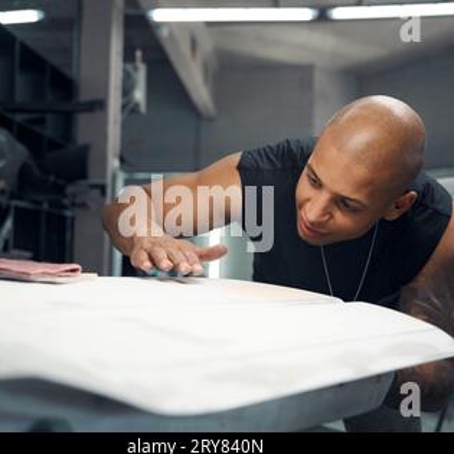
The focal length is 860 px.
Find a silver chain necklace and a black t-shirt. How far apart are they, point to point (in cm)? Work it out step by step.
Silver chain necklace: pixel (363, 270), depth ≈ 174.0 cm
Black t-shirt: pixel (343, 255), depth ≈ 174.4 cm
Offset across the image ≈ 5.0 cm
Depth offset = 174.4 − 174.0 = 0.4 cm
Distance = √(offset across the image² + depth offset²) = √(5.0² + 0.4²) = 5.0 cm
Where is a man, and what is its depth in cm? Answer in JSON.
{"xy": [340, 229], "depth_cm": 168.0}
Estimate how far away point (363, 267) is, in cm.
174.1
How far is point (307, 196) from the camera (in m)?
1.680
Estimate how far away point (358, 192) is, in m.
1.602
